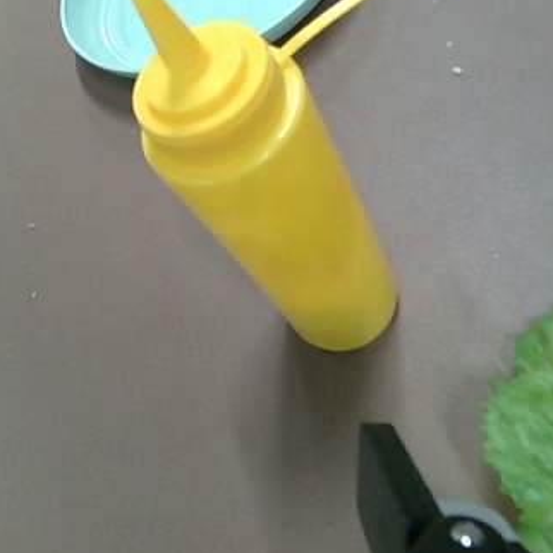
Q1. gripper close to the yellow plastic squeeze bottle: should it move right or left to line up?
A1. right

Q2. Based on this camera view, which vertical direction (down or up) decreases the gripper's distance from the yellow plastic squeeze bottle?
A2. up

